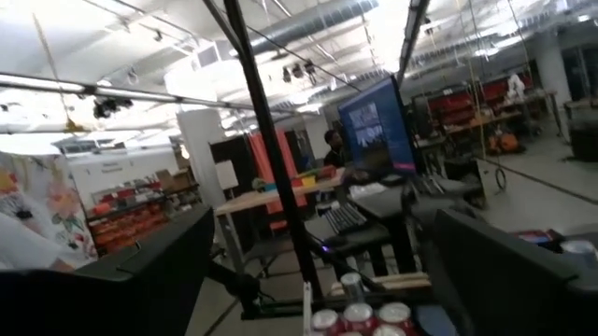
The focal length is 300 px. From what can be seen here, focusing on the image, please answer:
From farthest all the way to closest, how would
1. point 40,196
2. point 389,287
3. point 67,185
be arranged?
point 67,185 → point 40,196 → point 389,287

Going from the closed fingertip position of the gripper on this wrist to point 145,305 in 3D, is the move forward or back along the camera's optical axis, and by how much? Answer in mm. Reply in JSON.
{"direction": "back", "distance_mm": 43}

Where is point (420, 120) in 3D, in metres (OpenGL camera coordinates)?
(1.823, 0.758, -4.699)

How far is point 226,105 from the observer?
4555mm

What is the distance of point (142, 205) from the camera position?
10.856 feet

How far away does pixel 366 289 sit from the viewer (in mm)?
869

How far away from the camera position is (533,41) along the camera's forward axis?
462.7 centimetres

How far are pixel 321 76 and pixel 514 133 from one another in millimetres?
3348

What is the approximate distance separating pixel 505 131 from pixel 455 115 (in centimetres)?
98.4

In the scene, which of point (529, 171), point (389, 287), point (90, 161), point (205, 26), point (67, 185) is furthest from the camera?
point (529, 171)

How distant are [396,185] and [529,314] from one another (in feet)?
5.62

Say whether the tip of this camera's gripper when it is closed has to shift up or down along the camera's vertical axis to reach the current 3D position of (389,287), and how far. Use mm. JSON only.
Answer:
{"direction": "down", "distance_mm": 344}

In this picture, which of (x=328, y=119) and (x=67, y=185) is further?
(x=328, y=119)

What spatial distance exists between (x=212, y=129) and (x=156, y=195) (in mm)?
1034

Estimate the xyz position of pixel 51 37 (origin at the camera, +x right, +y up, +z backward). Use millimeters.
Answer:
(-2204, 1152, -2614)

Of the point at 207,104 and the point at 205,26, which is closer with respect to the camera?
the point at 205,26

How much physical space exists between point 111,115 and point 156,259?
4.55 m

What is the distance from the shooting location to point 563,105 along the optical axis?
462.7 cm

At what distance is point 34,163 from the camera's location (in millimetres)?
1600

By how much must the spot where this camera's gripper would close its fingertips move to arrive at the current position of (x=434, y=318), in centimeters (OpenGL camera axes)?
(31.3, -35.1, -63.2)

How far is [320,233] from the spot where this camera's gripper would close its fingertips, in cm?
137.8

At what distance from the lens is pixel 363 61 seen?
15.519ft

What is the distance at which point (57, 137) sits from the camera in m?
3.95

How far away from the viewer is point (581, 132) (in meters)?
3.99

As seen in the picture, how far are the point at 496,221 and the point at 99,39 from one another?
432.5 centimetres

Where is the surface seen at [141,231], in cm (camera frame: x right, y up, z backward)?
(-176.1, -67.8, -326.0)

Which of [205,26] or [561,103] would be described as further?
[561,103]
